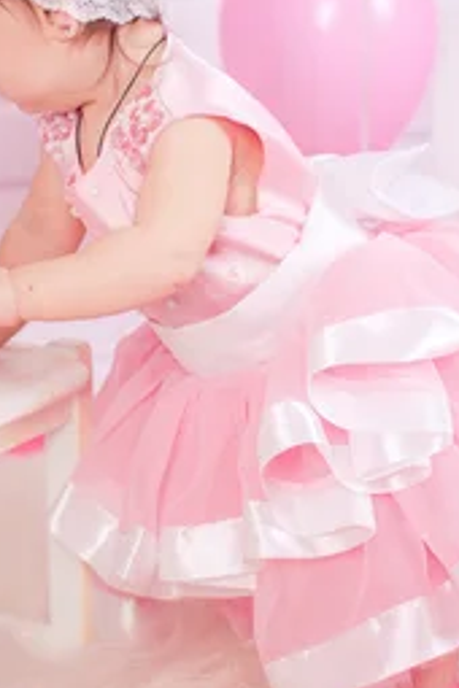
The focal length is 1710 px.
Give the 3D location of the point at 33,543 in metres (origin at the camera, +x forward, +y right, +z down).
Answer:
(1.83, -0.21, 0.21)

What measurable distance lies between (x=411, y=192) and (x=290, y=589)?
40 cm

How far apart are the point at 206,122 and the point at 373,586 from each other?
1.26 ft

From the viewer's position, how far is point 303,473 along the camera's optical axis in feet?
4.32

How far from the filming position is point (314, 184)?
4.72ft

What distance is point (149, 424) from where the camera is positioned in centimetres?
144

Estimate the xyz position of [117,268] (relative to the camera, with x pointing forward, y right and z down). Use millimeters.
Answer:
(1326, -87, -59)

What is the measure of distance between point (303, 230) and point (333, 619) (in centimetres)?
32

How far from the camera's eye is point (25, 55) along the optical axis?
137 cm

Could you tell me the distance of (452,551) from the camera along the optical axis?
129 centimetres

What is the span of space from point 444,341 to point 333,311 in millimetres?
89

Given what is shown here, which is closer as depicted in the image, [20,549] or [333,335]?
[333,335]

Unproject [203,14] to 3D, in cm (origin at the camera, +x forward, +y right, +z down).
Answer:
(228, -3, -44)

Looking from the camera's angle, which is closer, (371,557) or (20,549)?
(371,557)

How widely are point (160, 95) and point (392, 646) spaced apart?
0.47 metres

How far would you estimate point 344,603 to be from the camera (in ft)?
4.25

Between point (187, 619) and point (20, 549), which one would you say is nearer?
point (187, 619)

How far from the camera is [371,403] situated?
1298 mm

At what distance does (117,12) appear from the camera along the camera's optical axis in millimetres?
1355

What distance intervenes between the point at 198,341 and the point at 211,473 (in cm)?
12

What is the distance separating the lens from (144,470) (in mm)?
1401
